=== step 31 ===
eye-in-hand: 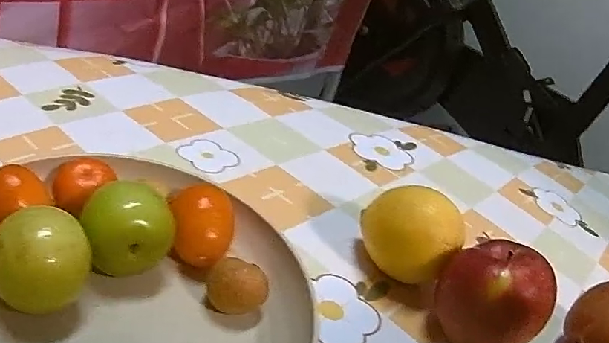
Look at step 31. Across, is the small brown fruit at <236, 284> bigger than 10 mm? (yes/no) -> yes
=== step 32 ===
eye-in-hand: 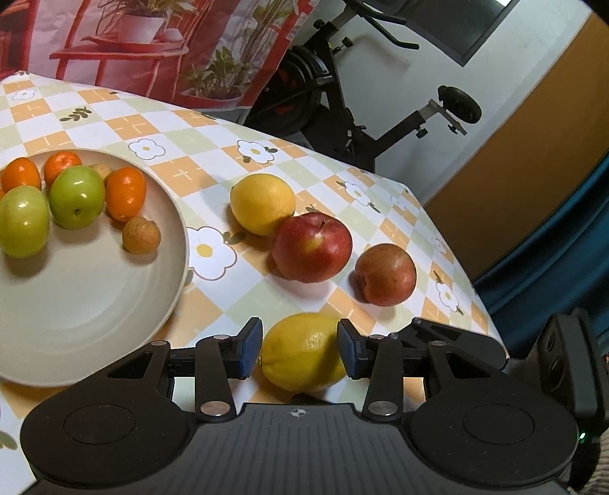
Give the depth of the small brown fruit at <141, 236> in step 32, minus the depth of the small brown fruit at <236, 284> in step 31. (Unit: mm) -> -82
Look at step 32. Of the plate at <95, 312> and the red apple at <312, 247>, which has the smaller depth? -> plate
